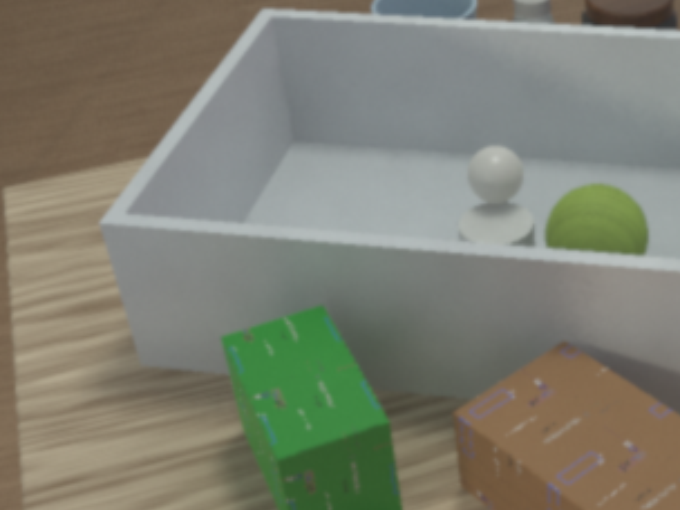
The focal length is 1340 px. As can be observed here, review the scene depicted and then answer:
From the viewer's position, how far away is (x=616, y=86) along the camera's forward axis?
1.029 metres

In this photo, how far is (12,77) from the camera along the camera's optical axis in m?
2.638

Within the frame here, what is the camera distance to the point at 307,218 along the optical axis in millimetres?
1063

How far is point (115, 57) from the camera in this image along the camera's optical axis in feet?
8.728

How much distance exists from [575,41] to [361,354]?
31.5cm

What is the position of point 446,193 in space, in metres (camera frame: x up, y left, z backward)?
(0.049, -0.085, -1.067)

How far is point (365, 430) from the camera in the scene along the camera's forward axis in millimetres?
752

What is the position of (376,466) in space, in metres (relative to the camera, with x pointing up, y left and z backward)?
(-0.121, -0.021, -0.770)

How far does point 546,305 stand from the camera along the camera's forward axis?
0.808 meters

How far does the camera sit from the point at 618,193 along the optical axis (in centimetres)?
91.6

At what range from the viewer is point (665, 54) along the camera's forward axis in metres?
1.000

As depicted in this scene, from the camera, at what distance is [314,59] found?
1.102 metres

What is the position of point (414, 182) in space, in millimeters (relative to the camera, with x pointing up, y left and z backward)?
(59, -61, -1086)
